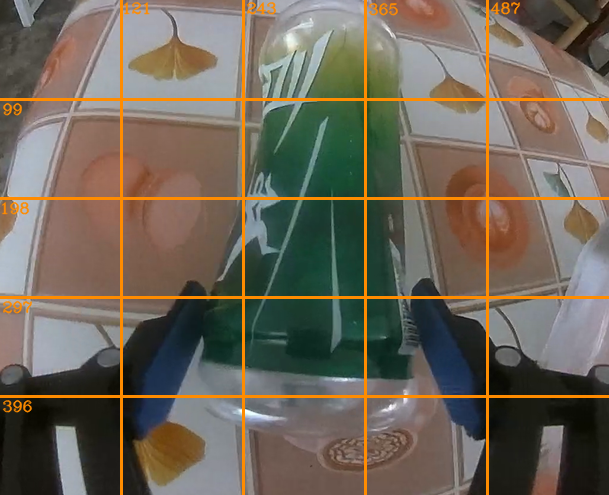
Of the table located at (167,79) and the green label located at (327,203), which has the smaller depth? The green label.
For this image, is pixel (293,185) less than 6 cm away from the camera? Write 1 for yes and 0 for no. 0
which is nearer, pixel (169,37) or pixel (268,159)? Pixel (268,159).
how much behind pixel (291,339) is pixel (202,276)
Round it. ~6 cm.
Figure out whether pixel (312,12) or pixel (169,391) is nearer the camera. Pixel (169,391).
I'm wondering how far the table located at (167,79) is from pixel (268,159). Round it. ~11 cm.
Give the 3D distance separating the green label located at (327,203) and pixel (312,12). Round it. ~9 cm.
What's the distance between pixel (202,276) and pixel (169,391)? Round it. ~7 cm.
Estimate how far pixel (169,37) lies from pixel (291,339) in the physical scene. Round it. ~20 cm.
